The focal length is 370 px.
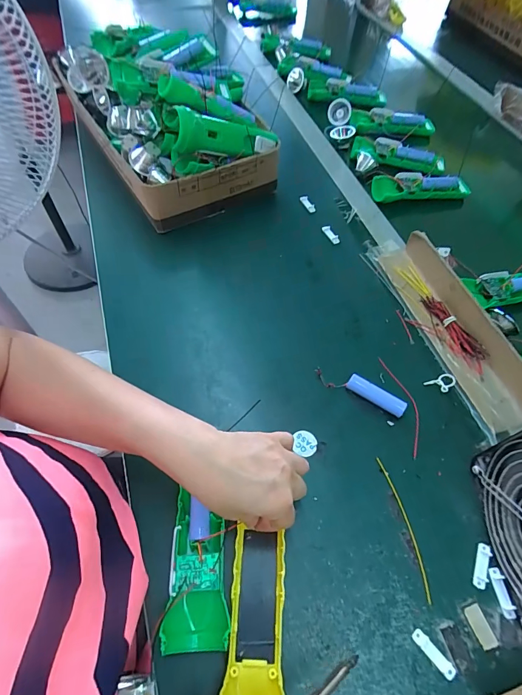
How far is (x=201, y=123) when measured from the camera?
0.500 m

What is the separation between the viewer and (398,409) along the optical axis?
40.3cm

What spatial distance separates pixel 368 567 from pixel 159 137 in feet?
1.911

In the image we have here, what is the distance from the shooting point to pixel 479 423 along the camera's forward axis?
0.414m

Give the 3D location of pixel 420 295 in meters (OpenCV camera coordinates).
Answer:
(0.216, -0.071, 0.504)

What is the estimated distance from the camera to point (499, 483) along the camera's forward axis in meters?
0.335

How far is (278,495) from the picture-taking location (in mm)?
281

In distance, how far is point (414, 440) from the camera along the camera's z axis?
1.315ft

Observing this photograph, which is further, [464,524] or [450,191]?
[450,191]

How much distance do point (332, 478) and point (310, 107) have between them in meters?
0.820

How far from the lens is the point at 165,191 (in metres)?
0.505

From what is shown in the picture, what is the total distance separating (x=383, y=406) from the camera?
40.9 centimetres

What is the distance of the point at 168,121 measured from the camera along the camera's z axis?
511 millimetres

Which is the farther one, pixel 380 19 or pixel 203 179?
pixel 380 19

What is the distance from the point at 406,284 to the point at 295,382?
226 mm

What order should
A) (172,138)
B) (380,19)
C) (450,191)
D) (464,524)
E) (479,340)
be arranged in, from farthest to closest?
(380,19), (450,191), (172,138), (479,340), (464,524)

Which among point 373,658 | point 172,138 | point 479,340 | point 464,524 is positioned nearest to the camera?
point 373,658

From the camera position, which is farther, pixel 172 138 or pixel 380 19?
pixel 380 19

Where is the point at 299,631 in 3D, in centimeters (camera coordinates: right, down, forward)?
(3.2, 23.4, 30.7)

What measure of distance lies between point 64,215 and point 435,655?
1760 millimetres

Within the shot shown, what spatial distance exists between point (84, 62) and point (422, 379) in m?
0.654

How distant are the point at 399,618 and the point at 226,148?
1.906 feet

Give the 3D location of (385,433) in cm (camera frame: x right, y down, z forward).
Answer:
(13.6, 9.4, 40.5)
